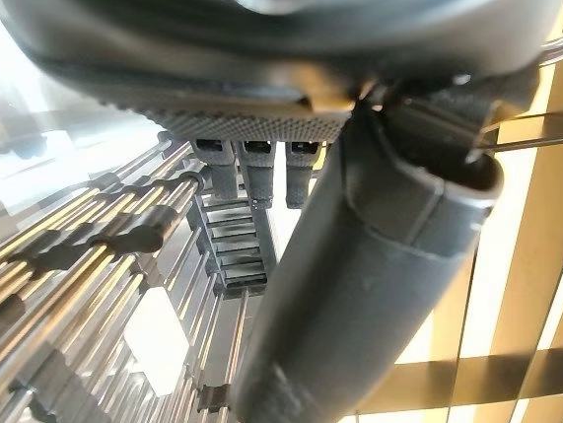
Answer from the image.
**How far back from the lens is the spot at pixel (415, 259)?**
5.1 cm

**Which is more close to camera, the spot at pixel (265, 175) or the spot at pixel (316, 196)?**
the spot at pixel (316, 196)

**How far apart are the spot at pixel (316, 196) and the spot at pixel (415, 259) in real space, point to point?**
2.3 cm

**Tell me how far into the scene the spot at pixel (202, 148) sits, measured from the camera.**
11.9 cm

**From this vantage point, how far off is the spot at pixel (258, 98)?**
5.5 cm

**Can you tell me which is farther away, the spot at pixel (429, 31) or the spot at pixel (34, 319)?**
the spot at pixel (34, 319)

**How long would a straight line from the spot at pixel (429, 31) to the spot at pixel (202, 148) be?**
9.2 cm

